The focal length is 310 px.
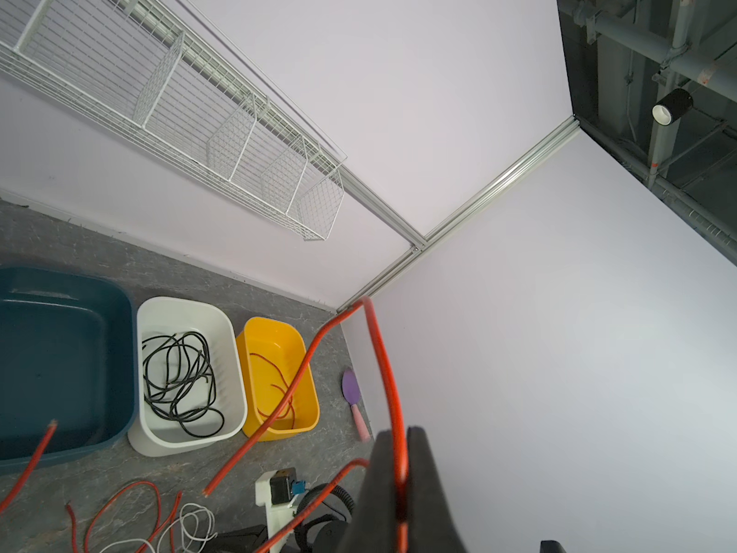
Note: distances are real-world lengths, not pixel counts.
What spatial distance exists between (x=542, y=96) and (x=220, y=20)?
733 millimetres

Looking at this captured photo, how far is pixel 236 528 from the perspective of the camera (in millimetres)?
520

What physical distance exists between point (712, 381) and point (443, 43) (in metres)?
0.82

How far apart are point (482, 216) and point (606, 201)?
322mm

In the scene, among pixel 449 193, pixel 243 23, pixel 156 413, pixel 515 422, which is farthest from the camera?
pixel 449 193

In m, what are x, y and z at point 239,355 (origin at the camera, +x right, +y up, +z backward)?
(-0.259, -0.151, -0.661)

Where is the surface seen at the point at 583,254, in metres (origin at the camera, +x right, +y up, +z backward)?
(0.554, 0.054, -0.752)

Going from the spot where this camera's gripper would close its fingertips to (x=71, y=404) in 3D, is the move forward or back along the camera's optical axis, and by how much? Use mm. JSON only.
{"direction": "forward", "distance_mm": 367}

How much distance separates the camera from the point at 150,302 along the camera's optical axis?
55.9cm

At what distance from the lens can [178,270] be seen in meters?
0.72

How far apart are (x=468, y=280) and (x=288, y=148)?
0.60 m

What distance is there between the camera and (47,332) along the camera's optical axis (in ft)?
1.60

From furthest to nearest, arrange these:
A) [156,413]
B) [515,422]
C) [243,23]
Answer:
[515,422], [156,413], [243,23]

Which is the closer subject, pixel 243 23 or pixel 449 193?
pixel 243 23

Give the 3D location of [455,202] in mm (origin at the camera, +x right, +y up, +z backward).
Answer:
(277, 215, -949)

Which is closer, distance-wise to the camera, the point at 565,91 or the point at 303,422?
the point at 303,422

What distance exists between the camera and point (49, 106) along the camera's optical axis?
51.3 centimetres

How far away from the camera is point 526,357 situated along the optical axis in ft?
2.54

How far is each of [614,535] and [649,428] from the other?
212 millimetres

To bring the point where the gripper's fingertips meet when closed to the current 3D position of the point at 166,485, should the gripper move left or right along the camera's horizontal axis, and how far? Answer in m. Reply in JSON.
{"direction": "left", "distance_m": 0.302}

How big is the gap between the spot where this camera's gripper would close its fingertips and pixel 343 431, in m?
0.80

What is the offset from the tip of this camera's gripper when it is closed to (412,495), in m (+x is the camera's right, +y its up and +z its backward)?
(0.002, 0.005, 0.026)

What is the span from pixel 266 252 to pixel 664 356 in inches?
37.85

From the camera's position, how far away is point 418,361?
95.5 cm

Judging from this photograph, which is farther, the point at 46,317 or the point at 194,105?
the point at 194,105

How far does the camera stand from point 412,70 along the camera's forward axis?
621mm

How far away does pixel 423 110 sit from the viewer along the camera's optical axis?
2.260 ft
